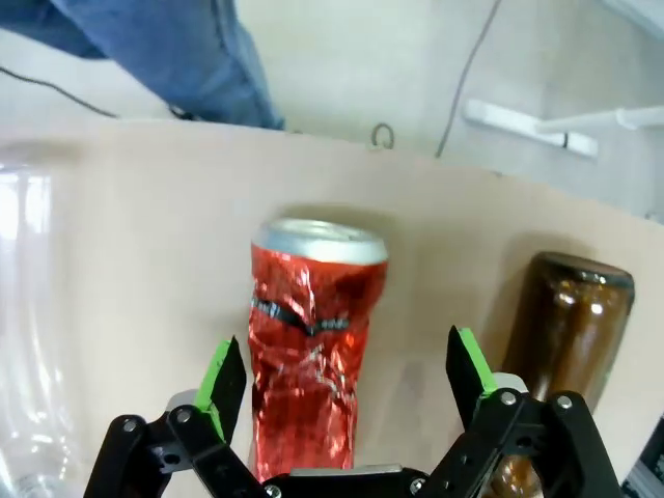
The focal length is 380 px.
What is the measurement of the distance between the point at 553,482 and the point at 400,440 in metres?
0.111

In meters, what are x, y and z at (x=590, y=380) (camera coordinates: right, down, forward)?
(0.109, 0.052, 0.127)

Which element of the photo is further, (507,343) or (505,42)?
(505,42)

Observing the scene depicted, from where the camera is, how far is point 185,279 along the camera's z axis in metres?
0.164

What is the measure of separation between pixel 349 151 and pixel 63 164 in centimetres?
14.3

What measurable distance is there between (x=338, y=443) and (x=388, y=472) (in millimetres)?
60

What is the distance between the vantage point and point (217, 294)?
16.6cm

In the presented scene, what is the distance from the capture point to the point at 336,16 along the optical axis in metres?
0.899

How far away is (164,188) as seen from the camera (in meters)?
0.156

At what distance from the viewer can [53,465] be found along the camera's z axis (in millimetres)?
194

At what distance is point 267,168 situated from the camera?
0.509ft

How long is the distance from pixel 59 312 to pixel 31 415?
10.0 cm

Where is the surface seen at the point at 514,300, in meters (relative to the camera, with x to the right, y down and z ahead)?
(0.088, 0.021, 0.167)

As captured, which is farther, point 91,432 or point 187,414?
point 91,432

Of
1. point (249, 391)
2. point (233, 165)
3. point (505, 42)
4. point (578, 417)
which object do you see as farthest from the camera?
point (505, 42)

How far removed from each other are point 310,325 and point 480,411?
0.061 m

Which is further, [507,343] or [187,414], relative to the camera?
[507,343]

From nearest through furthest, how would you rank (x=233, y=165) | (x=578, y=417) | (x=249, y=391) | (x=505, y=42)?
(x=578, y=417)
(x=233, y=165)
(x=249, y=391)
(x=505, y=42)

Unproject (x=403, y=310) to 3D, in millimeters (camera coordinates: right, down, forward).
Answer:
(32, 24, 168)

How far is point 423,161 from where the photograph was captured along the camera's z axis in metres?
0.156

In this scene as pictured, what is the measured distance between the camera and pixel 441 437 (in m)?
0.181

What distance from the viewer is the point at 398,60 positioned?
0.926 metres
